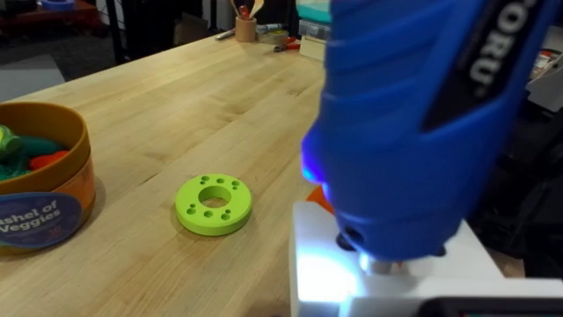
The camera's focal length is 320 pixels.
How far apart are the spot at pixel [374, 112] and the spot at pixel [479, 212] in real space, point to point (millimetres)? Approx. 384 mm.
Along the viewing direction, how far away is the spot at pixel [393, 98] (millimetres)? Approx. 61 mm.
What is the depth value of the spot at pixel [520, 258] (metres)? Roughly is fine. Approx. 0.37 m.
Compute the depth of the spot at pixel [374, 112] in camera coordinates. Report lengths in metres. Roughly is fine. Approx. 0.06 m.
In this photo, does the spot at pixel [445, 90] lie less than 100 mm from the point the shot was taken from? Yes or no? Yes.
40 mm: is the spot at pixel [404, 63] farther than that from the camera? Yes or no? Yes.
